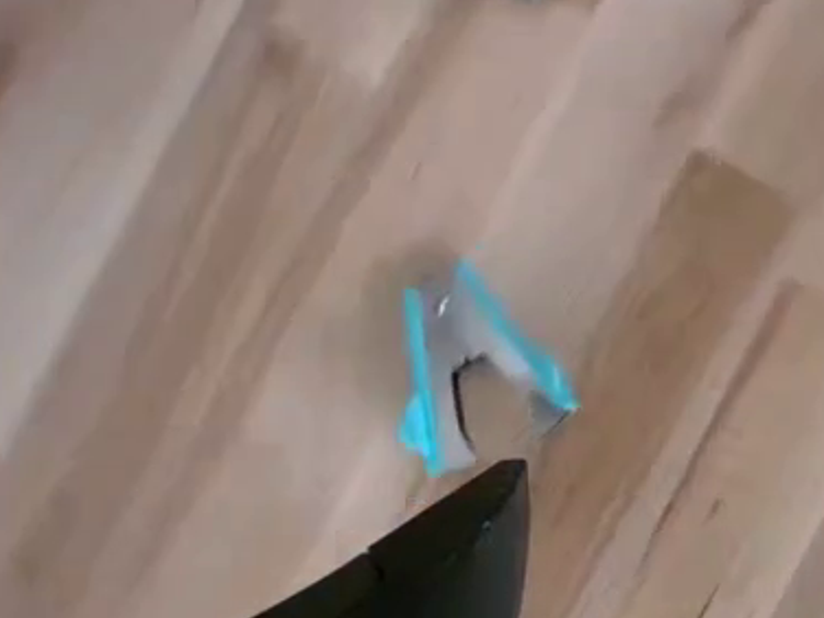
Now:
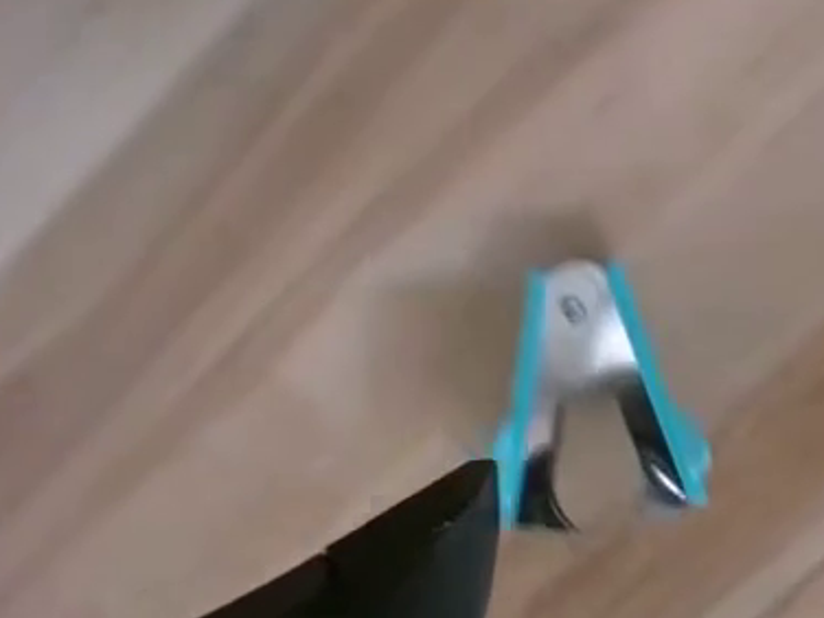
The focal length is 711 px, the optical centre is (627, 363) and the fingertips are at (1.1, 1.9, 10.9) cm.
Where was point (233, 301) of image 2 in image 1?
[199, 383]
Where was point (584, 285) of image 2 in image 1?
[446, 289]
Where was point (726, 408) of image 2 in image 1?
[581, 346]
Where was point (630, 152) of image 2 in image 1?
[450, 185]
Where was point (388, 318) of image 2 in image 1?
[314, 365]
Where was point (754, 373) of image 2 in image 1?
[592, 313]
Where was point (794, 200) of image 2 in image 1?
[575, 183]
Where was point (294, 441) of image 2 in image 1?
[270, 478]
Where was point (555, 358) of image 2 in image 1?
[434, 339]
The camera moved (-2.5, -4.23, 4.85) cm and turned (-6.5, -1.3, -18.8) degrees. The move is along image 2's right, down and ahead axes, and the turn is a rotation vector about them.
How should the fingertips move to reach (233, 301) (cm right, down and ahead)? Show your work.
Match in image 1: (199, 383)
Lens distortion: small
Without the rotation = (199, 383) rotated by (6.5, 1.3, 18.8) degrees = (244, 167)
Parallax in y = 167 - 301 = -134 px
Pixels from centre = 167 - 363 = -196 px
Depth = (focal length * move down - pixels from centre * move ahead) / parallax = (711 * (-4.23) - (-196) * 4.85) / (-134) = (-3007.53 - (-950.6)) / (-134) = -2056.93 / (-134) = 15.4 cm
Right of the camera = (x - centre x) * depth / focal length = (233 - 627) * 15.4 / 711 = -8.5 cm
Down from the camera = (y - centre y) * depth / focal length = (301 - 363) * 15.4 / 711 = -1.3 cm
Offset = (right, down, depth) - fingertips = (-8.5, -1.3, 15.4) - (1.1, 1.9, 10.9) = (-9.6, -3.2, 4.5) cm
Would closing now pinch that exact spot? no
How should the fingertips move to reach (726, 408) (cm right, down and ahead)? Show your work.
Match in image 1: (581, 346)
Lens distortion: small
Without the rotation = (581, 346) rotated by (6.5, 1.3, 18.8) degrees = (618, 255)
Parallax in y = 255 - 408 = -153 px
Pixels from centre = 255 - 363 = -108 px
Depth = (focal length * move down - pixels from centre * move ahead) / parallax = (711 * (-4.23) - (-108) * 4.85) / (-153) = (-3007.53 - (-523.8)) / (-153) = -2483.73 / (-153) = 16.2 cm
Right of the camera = (x - centre x) * depth / focal length = (726 - 627) * 16.2 / 711 = 2.3 cm
Down from the camera = (y - centre y) * depth / focal length = (408 - 363) * 16.2 / 711 = 1.0 cm
Offset = (right, down, depth) - fingertips = (2.3, 1.0, 16.2) - (1.1, 1.9, 10.9) = (1.2, -0.9, 5.3) cm
Would closing now pinch that exact spot? no
